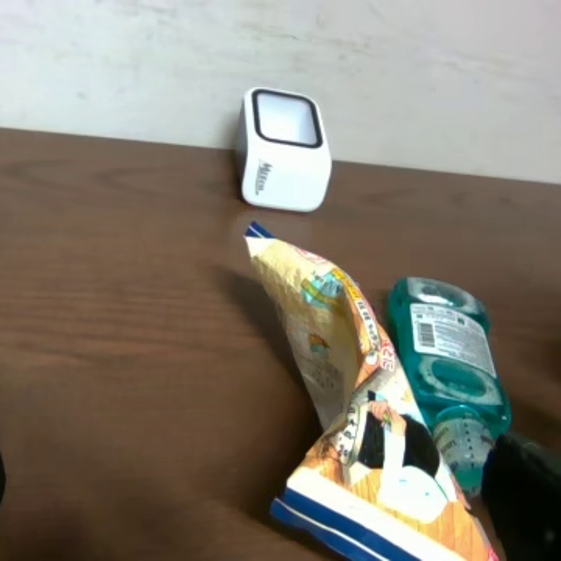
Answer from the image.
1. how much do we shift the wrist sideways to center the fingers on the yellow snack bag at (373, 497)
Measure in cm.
My estimate is 5.3 cm right.
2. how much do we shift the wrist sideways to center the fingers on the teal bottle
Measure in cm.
My estimate is 14.4 cm right.
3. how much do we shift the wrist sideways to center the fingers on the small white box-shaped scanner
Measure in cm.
My estimate is 4.3 cm right.
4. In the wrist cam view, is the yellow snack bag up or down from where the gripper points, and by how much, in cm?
A correction of 9.1 cm down.
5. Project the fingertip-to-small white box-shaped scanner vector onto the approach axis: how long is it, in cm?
About 43.1 cm along the axis.
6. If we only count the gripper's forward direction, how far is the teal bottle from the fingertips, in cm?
I'd say 24.5 cm.
